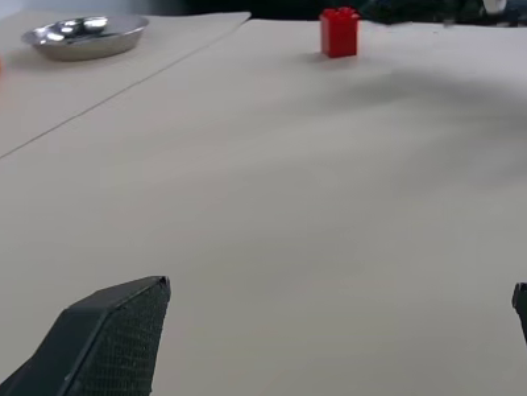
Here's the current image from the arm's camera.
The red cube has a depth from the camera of 53.1 centimetres.
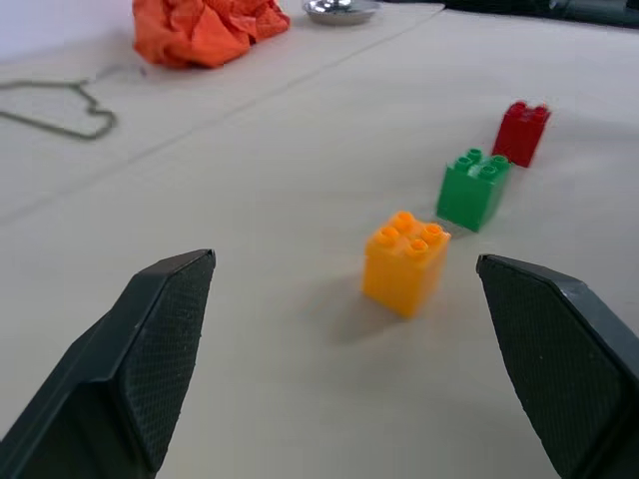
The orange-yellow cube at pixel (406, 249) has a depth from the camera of 18.6 centimetres.
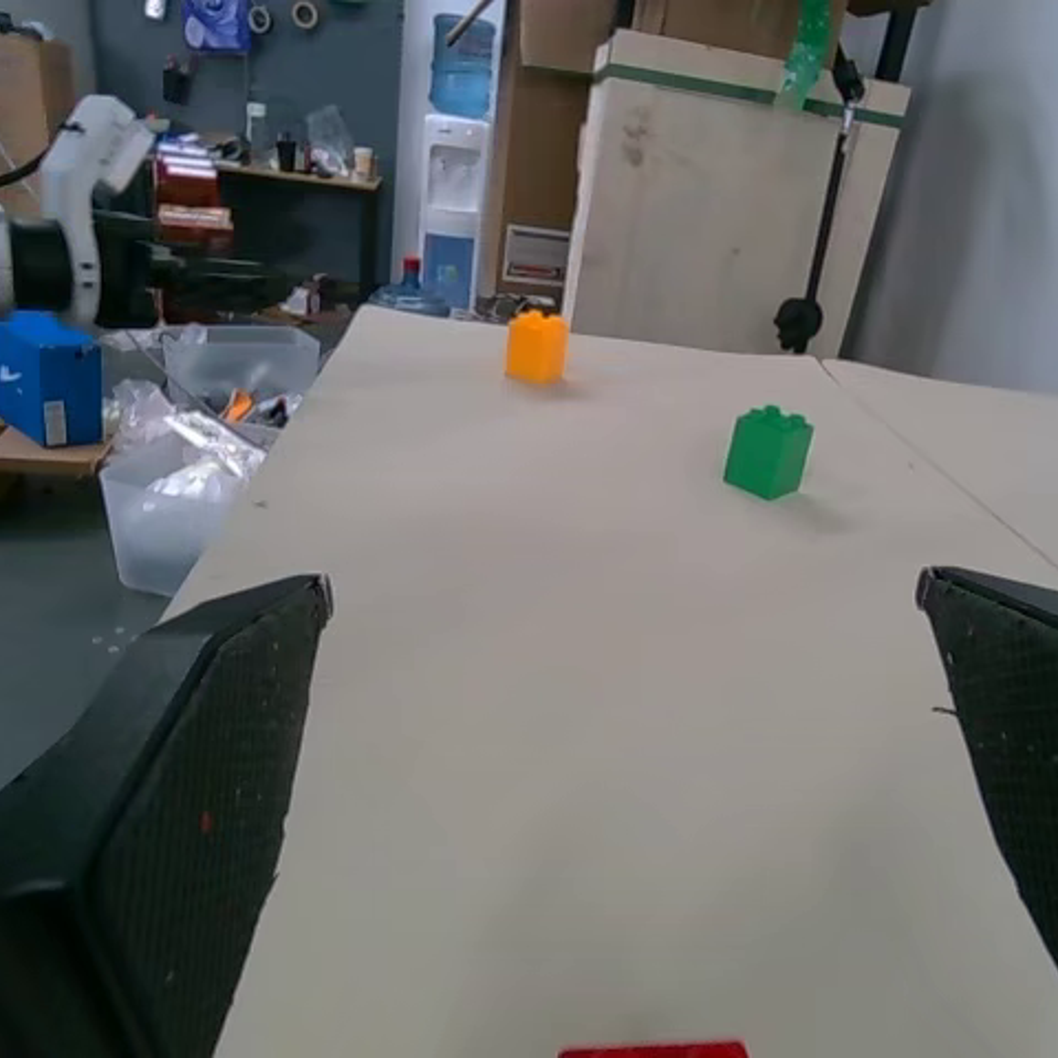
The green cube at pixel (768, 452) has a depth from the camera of 46.0 centimetres.
